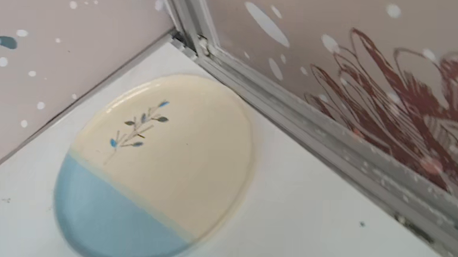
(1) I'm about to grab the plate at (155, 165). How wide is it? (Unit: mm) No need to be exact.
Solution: 205
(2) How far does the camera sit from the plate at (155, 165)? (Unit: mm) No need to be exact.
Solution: 391
